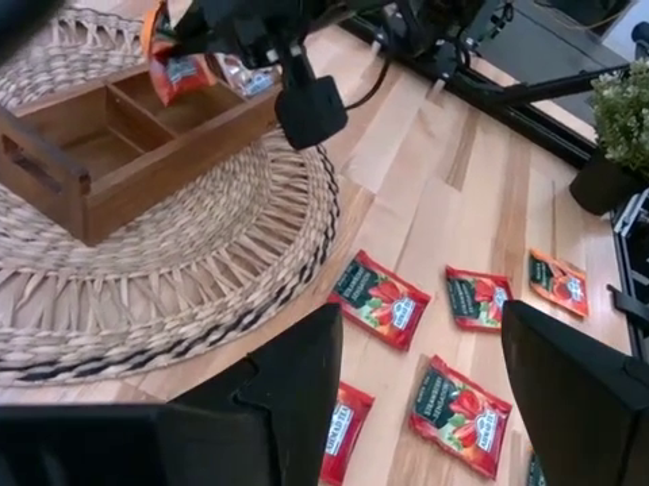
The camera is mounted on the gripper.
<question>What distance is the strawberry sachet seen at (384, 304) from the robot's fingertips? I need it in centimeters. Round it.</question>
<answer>25</answer>
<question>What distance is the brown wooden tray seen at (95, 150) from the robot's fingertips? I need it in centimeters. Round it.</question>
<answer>32</answer>
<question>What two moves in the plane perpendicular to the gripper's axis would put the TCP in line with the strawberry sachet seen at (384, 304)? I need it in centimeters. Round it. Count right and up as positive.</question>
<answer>-1, -11</answer>
